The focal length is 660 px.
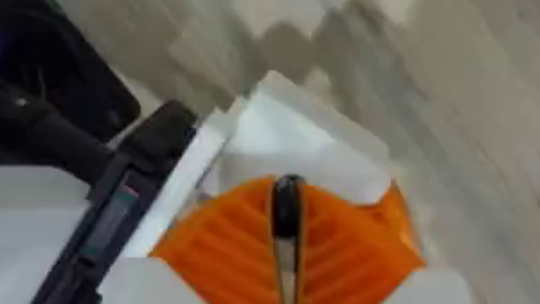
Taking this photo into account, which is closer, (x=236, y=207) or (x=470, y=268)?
(x=236, y=207)

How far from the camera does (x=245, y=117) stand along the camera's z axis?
0.212 meters

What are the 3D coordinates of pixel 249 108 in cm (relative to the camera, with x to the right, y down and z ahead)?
(-0.7, -1.4, 21.1)

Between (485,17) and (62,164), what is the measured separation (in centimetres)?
22.9

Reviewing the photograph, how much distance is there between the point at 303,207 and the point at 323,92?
22.4cm

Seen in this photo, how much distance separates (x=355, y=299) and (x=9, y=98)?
0.153 m

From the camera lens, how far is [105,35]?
0.400 metres

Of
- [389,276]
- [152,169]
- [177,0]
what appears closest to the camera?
[389,276]

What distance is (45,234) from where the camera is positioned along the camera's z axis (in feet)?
0.645

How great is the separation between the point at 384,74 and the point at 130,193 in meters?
0.202

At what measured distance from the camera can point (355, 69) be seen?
36.9cm

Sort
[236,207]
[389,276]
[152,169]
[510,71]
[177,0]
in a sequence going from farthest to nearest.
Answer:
[177,0] → [510,71] → [152,169] → [236,207] → [389,276]

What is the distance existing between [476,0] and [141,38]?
0.191m

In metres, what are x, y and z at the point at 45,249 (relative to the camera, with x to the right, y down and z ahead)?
(-0.069, 0.030, 0.202)

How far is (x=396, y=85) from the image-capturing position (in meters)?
0.367

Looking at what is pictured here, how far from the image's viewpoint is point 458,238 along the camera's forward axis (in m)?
0.396

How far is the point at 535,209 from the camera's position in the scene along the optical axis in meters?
0.376

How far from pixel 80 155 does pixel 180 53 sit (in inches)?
7.10

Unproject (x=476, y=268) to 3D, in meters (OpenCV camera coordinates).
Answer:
(0.127, 0.072, 0.402)

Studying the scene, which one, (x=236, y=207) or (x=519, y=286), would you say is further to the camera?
(x=519, y=286)

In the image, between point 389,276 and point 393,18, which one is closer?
point 389,276

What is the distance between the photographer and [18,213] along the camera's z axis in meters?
0.181

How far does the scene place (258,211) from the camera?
0.157 meters
